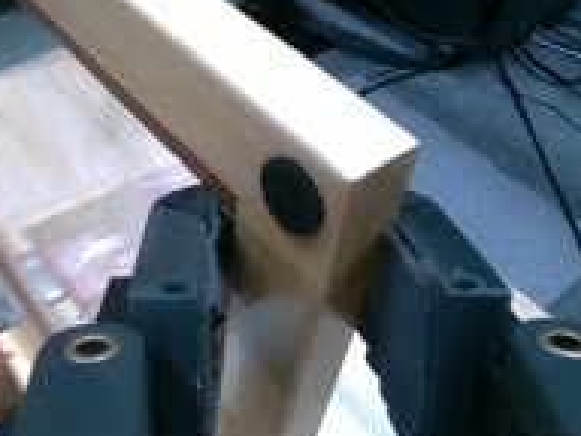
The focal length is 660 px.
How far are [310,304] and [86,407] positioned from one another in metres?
0.037

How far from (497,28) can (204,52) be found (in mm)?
1698

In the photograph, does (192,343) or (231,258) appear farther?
(231,258)

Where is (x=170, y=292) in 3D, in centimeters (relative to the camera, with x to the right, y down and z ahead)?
(-1.4, 0.8, 7.5)

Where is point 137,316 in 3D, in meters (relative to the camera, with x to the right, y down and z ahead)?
(-0.017, 0.011, 0.072)

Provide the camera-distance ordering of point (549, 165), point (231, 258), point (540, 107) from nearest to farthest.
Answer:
point (231, 258), point (549, 165), point (540, 107)

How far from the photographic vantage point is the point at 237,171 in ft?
0.292

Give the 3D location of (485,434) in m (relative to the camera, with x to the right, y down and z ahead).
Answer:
(0.022, 0.025, 0.079)

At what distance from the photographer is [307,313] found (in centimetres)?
9.0

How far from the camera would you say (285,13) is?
1.685 meters

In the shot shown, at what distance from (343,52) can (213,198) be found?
5.614 ft

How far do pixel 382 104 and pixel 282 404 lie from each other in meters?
1.560

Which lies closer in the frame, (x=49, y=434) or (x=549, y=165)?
(x=49, y=434)

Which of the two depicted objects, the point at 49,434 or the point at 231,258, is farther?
the point at 231,258

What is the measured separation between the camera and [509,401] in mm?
72

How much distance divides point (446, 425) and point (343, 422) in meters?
0.312

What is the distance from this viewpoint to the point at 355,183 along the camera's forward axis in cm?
7.5

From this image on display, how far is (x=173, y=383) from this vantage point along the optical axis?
0.240ft

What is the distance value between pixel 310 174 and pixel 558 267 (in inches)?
53.64

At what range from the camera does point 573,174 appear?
152.1cm

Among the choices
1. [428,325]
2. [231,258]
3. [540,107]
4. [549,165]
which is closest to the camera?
[428,325]

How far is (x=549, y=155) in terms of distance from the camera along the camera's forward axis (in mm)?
1549

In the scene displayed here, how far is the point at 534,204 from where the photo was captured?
144.2 cm
